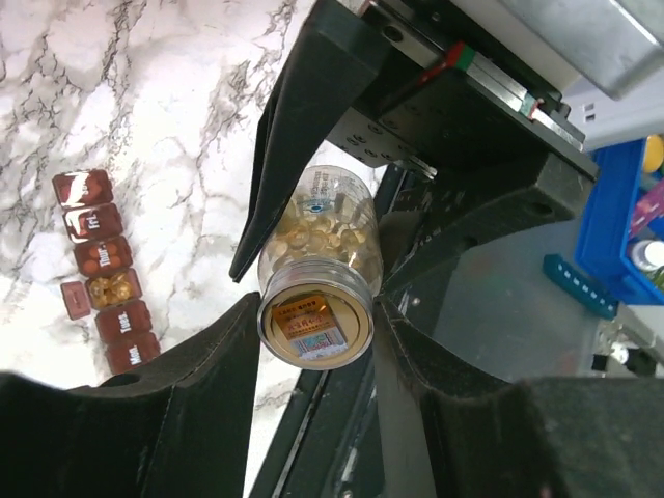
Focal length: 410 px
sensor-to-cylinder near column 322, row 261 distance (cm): 13.9
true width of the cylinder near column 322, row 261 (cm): 4.9
